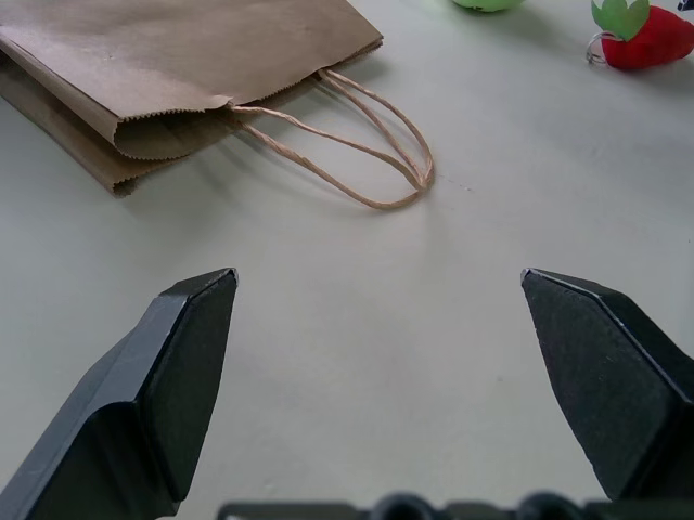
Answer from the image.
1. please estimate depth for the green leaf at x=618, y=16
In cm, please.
30.3
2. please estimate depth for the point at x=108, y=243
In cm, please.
16.0
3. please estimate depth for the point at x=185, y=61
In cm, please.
20.0
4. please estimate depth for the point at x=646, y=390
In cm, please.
6.4
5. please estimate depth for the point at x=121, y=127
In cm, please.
17.6
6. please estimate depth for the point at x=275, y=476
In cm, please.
12.3
